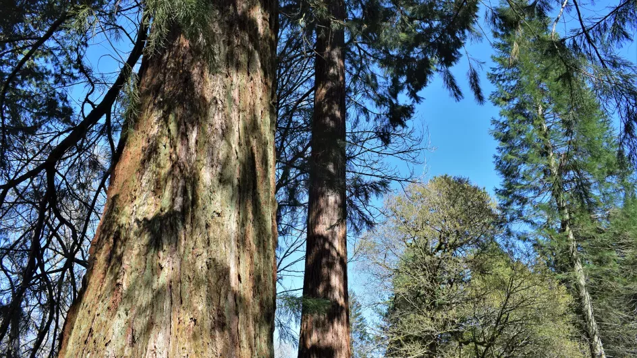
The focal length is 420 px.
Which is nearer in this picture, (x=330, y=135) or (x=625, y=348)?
(x=330, y=135)

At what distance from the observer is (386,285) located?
34.7 feet

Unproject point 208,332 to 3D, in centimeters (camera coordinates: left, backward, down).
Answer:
(27, -104, 38)

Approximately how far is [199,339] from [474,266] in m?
10.4

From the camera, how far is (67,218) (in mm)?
3400

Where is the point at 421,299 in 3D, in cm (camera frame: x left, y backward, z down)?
(-248, -1004, 292)

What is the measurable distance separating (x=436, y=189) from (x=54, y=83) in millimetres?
10023

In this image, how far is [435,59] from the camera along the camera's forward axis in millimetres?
5598

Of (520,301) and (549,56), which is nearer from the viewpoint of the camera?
(549,56)

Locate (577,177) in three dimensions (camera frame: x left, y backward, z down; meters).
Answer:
(-2.38, -3.82, -0.01)

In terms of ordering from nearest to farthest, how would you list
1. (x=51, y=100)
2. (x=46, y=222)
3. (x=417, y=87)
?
(x=46, y=222), (x=51, y=100), (x=417, y=87)

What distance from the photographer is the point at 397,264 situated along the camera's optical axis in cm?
1067

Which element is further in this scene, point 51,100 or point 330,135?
point 330,135

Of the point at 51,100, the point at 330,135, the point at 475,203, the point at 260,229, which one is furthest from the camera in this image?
the point at 475,203

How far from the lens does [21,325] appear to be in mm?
2400

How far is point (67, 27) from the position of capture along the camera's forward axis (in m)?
1.45

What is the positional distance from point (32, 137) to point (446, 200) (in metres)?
9.94

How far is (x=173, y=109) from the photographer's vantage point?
1.28 meters

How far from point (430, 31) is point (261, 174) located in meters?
4.54

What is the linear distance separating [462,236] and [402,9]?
7289mm

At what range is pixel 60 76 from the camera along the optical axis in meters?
3.21

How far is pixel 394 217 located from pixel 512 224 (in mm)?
4551

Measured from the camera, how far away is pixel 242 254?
1.21 meters
